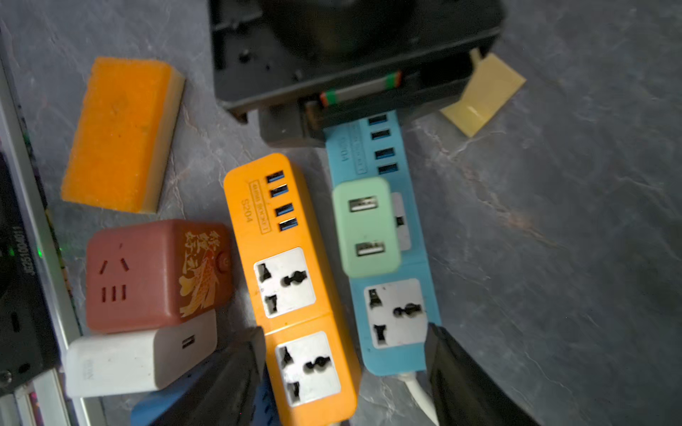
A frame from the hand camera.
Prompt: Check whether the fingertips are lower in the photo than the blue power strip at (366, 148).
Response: Yes.

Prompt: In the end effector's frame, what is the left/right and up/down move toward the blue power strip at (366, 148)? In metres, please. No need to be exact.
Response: 0.01 meters to the right / 0.05 meters up.

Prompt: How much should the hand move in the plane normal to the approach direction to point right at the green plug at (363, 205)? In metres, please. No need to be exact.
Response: 0.01 meters to the right / 0.04 meters up.

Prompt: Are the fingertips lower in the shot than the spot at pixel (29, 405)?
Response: No.

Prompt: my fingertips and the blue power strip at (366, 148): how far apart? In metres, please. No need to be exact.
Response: 0.10 meters.

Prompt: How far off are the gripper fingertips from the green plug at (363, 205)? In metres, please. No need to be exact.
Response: 0.05 meters.

